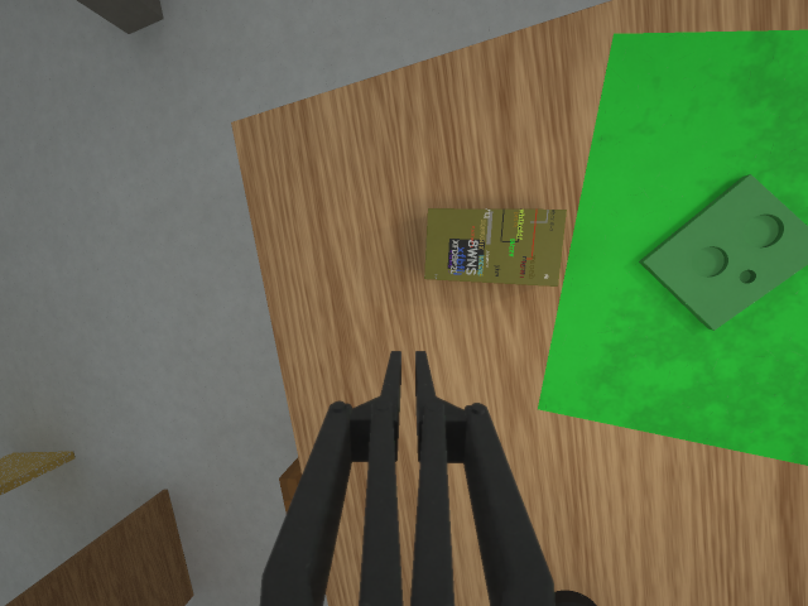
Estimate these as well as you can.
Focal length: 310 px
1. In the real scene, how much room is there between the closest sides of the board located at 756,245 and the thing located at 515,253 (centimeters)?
11 centimetres
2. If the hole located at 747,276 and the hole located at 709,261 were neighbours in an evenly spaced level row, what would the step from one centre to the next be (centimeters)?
4 centimetres
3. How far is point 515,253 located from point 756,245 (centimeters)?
29 centimetres
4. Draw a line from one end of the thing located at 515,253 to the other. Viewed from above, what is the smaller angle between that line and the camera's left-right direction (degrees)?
2°
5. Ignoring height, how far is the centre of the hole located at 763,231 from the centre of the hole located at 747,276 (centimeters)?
5 centimetres
